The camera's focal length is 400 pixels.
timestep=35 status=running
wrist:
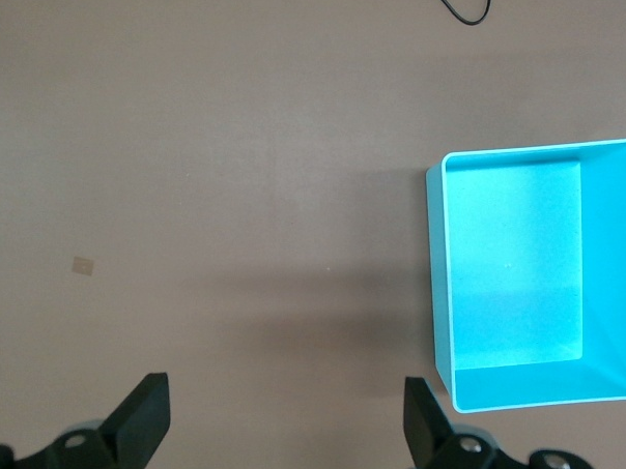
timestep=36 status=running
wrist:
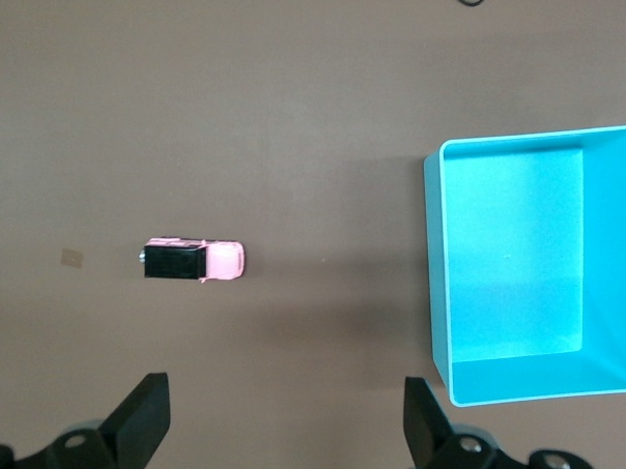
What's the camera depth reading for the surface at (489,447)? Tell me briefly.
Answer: I'd estimate 10.4 centimetres.
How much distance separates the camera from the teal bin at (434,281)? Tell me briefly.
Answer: I'd estimate 52.5 centimetres.
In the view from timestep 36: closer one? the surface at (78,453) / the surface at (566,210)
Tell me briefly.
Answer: It looks like the surface at (78,453) is nearer.
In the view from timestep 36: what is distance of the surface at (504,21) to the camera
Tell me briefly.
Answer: The surface at (504,21) sits about 52.9 centimetres away.
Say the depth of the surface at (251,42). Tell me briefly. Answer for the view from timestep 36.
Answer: The depth is 53.2 centimetres.
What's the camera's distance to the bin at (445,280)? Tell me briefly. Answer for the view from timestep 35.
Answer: It's about 49.7 centimetres away.
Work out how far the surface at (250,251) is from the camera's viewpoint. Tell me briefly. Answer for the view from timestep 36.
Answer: Its depth is about 56.1 centimetres.
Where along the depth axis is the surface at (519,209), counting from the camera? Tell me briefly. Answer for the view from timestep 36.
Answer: Approximately 55.4 centimetres.
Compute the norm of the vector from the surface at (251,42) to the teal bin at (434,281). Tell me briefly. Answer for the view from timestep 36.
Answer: They're about 39.7 centimetres apart.
